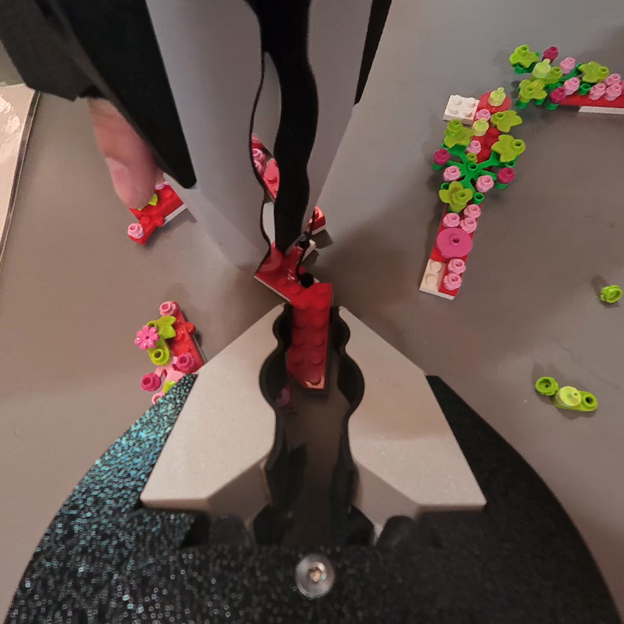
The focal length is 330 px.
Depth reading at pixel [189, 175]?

It's roughly 88 mm from the lens.

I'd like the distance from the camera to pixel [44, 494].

Approximately 131 mm.

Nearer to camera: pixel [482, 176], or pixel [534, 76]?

Pixel [482, 176] is nearer the lens.

